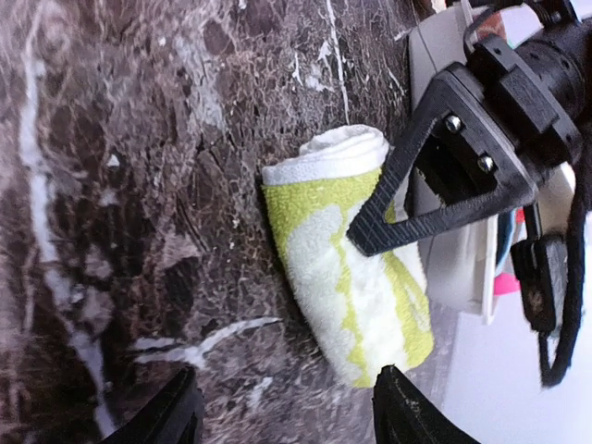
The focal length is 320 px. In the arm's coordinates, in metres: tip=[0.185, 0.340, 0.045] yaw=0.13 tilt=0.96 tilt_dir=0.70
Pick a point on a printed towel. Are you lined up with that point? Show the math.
Printed towel: at (339, 267)
Going straight down, the gripper lands at: (220, 355)
Offset right in the image ≈ 0.038 m
Offset up in the image ≈ 0.034 m
Image right, in the arm's axes = (cos(yaw), sin(yaw)) = (cos(0.13), sin(0.13)) = (0.992, 0.130)
Image up, in the arm's axes = (-sin(yaw), cos(yaw)) = (-0.130, 0.992)
Move = offset right × image right + offset up × image up = 0.038 × (0.992, 0.130) + 0.034 × (-0.130, 0.992) = (0.033, 0.039) m
New position = tip + move = (0.185, 0.340) + (0.033, 0.039) = (0.218, 0.379) m
Length of the move = √(0.033² + 0.039²) = 0.051 m
Lined up (within 0.02 m)? 0.051 ≥ 0.02, so no
